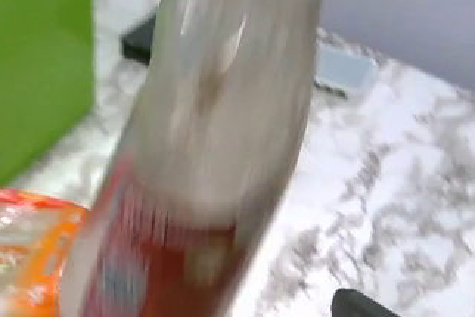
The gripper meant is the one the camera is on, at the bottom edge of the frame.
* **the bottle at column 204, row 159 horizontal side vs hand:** right
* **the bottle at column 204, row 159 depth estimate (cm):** 13
